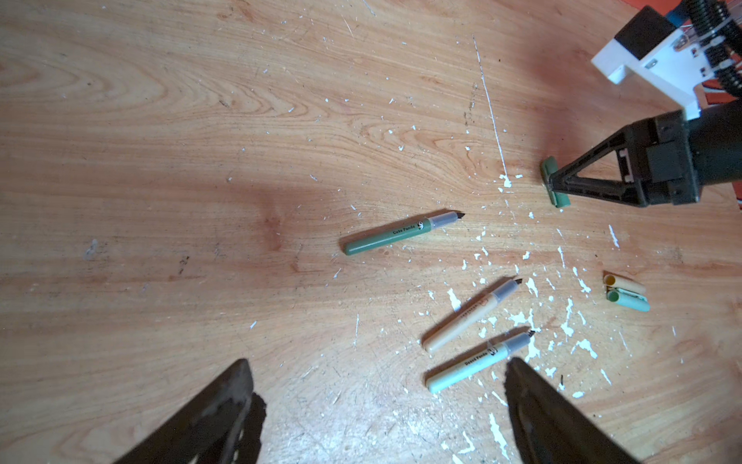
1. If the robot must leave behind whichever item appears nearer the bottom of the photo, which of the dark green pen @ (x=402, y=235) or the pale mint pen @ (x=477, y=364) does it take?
the dark green pen
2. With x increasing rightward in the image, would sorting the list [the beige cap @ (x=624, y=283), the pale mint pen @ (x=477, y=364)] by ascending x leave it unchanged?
no
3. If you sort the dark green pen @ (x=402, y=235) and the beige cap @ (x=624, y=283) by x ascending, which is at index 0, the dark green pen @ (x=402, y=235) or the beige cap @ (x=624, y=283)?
the dark green pen
